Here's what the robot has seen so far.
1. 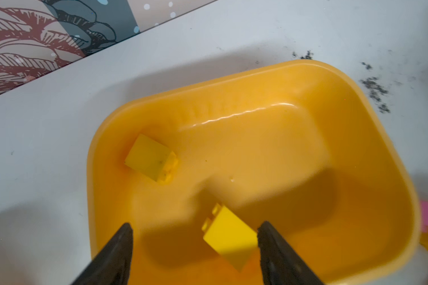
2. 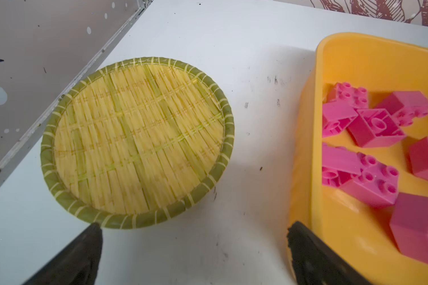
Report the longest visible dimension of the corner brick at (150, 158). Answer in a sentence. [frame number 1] Along its longest axis, the corner brick at (150, 158) measures 4.4cm.
